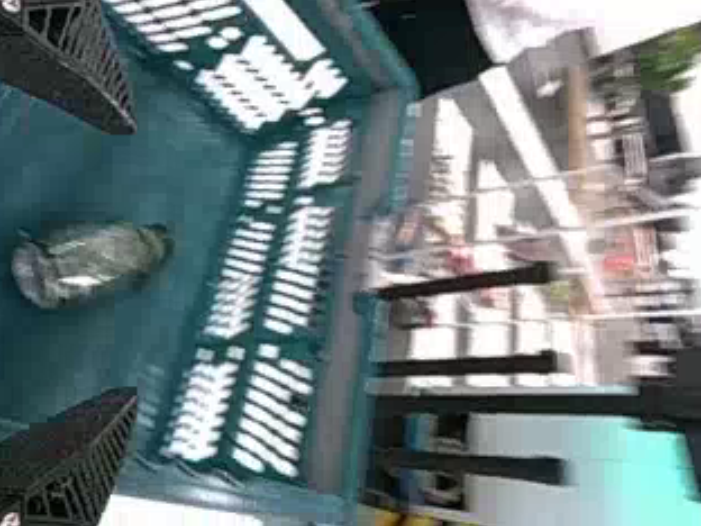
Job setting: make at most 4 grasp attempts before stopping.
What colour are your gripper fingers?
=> Black or dark grey
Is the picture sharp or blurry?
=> It is blurry, especially in the background on the right.
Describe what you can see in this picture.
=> Two dark ribbed gripper fingers reach into a teal plastic crate with slotted sides that has a shiny, clear-looking bottle lying in it, with a bright, cluttered room beyond.
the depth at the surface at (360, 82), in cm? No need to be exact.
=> 54
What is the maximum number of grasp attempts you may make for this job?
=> 4 attempts
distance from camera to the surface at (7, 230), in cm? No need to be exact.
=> 40
